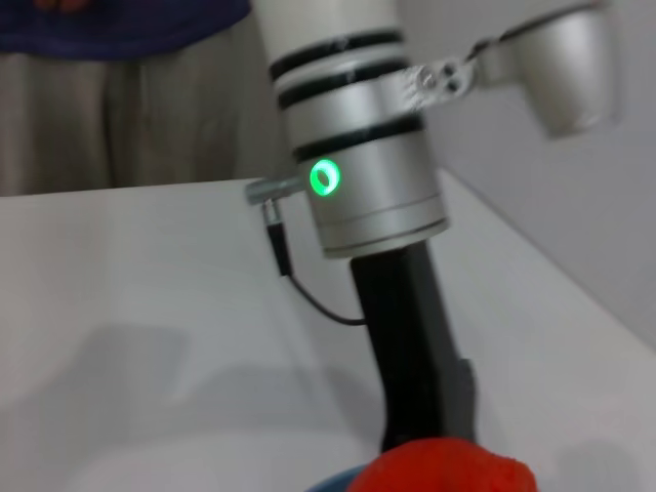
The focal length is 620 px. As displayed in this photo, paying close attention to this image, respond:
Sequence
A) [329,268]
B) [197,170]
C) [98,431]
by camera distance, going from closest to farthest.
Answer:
[98,431] < [329,268] < [197,170]

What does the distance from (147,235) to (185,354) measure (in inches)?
6.63

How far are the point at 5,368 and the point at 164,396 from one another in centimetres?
11.5

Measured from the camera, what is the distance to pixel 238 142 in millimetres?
879

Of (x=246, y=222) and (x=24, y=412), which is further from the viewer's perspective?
(x=246, y=222)

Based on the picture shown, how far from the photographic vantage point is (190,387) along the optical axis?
447 mm

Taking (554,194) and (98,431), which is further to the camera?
(554,194)

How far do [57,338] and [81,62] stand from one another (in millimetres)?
391

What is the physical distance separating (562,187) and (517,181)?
63 millimetres

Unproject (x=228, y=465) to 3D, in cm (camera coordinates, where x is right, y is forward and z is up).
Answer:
(-6.8, 39.8, -13.9)

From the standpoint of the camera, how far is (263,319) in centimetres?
51.5

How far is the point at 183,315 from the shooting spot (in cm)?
50.9

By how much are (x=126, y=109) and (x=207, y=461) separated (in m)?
0.526

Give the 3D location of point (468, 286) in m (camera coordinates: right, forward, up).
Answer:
(0.126, 0.586, -0.037)

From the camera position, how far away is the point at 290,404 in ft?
1.457

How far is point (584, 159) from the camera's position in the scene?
573 mm

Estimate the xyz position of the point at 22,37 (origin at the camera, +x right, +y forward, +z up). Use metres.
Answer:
(-0.343, 0.685, 0.230)

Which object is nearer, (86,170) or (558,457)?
(558,457)

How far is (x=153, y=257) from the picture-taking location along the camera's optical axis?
0.570 m

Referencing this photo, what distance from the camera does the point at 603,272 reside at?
1.913 feet

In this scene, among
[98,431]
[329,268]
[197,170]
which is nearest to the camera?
[98,431]

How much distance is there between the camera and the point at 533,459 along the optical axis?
0.431 metres

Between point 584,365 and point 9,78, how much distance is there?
669mm
